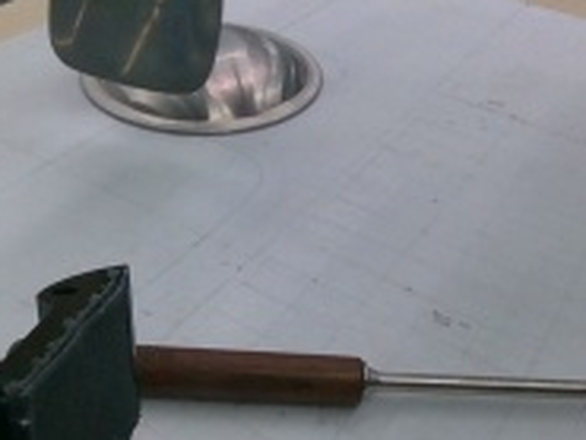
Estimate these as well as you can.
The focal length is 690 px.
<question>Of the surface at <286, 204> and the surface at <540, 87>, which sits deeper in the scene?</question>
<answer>the surface at <540, 87></answer>
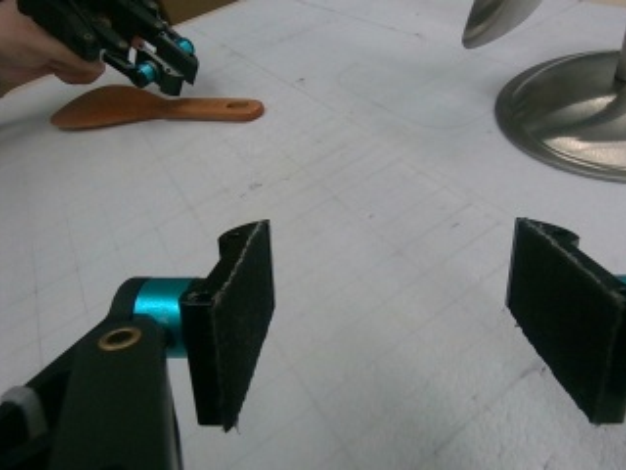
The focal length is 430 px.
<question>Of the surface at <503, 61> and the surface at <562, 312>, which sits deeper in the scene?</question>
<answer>the surface at <503, 61></answer>
